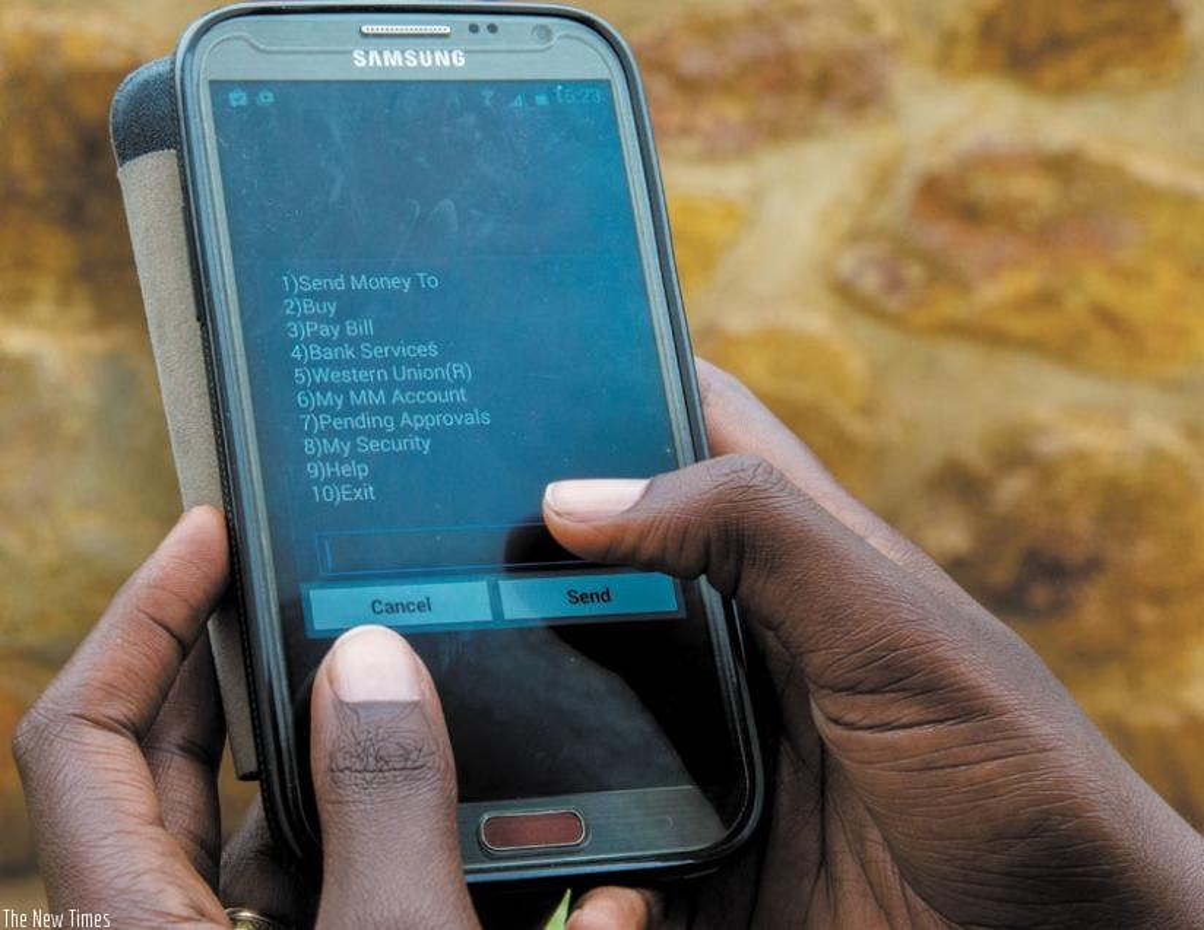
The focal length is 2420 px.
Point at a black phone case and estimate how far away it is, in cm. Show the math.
Position in the image: (180, 345)
Endpoints: (139, 70), (244, 777)
Apparent span = √((244 - 139)² + (777 - 70)²) = 715 px
True span ≈ 12.0 cm
Depth = focal length · true span / apparent span = 2420 · 12.0 / 715 = 40.6 cm
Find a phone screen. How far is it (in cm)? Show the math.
Position in the image: (465, 413)
Endpoints: (360, 81), (593, 787)
Apparent span = √((593 - 360)² + (787 - 81)²) = 743 px
True span ≈ 12.4 cm
Depth = focal length · true span / apparent span = 2420 · 12.4 / 743 = 40.4 cm
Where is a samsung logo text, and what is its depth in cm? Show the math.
Position in the image: (408, 57)
Endpoints: (351, 57), (463, 57)
Apparent span = 463 - 351 = 112 px
True span ≈ 2.0 cm
Depth = focal length · true span / apparent span = 2420 · 2.0 / 112 = 43.2 cm
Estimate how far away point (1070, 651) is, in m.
0.537
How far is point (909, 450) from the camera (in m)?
0.533
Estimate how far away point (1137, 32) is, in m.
0.534
